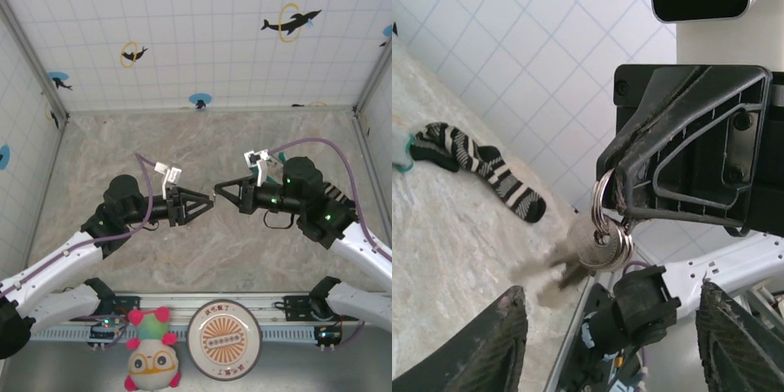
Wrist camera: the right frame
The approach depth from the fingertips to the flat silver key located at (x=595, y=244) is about 7 mm.
